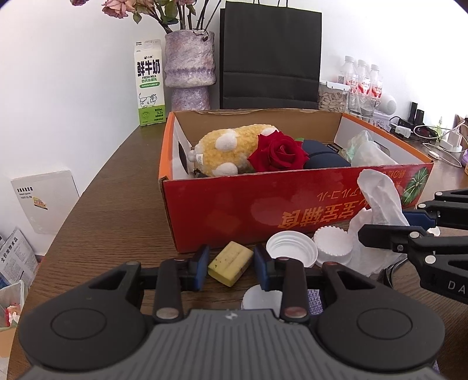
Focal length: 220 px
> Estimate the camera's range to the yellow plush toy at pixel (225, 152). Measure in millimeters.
215mm.
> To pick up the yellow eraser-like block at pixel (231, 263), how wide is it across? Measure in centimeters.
2.2cm.
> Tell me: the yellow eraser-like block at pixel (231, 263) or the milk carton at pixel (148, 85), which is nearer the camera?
The yellow eraser-like block.
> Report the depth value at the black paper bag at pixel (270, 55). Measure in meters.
0.456m.
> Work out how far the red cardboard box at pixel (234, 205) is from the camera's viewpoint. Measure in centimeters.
15.5cm.
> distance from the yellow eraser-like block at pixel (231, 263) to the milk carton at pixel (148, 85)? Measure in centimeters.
50.6cm.
